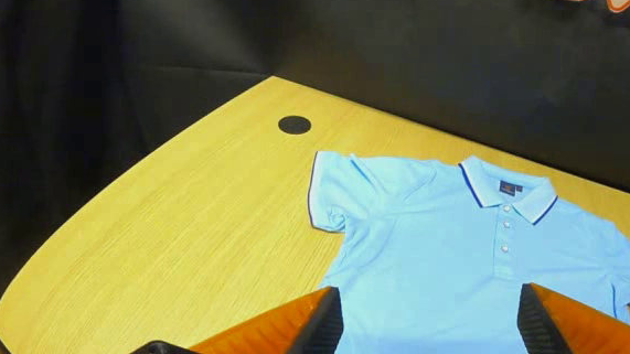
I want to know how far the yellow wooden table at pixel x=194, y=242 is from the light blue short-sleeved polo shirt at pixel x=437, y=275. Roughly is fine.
0.26 m.
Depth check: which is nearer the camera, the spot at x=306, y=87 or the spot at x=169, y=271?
The spot at x=169, y=271.
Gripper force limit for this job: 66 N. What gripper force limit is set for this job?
66 N
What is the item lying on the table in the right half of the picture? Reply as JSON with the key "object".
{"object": "polo shirt"}
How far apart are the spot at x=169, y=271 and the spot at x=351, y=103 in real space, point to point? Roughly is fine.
0.45 m.
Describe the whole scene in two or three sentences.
A light blue polo shirt with dark and white trim lies spread out on a light wooden table with a curved edge. Black material surrounds the table in the background. Orange and black gripper fingers reach in from the bottom of the view.
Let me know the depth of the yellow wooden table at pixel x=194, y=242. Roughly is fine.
0.37 m.
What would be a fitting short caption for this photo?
Gripper over a polo shirt on a table
